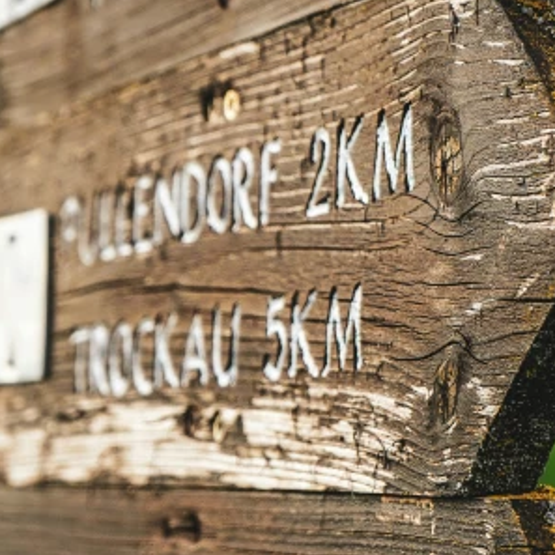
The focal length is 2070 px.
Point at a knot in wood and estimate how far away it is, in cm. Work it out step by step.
Location: (447, 157)
Edge pixels: (447, 111), (447, 204)
Size in the image = 204 − 111 = 93 px
Physical size ≈ 3.2 cm
Distance from the camera = focal length × physical size / size in the image = 2070 × 3.2 / 93 = 71.2 cm
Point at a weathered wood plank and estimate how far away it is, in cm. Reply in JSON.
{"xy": [331, 221], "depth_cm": 76.3}
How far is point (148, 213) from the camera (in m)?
0.89
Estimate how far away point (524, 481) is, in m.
0.69
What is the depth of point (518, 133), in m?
0.68
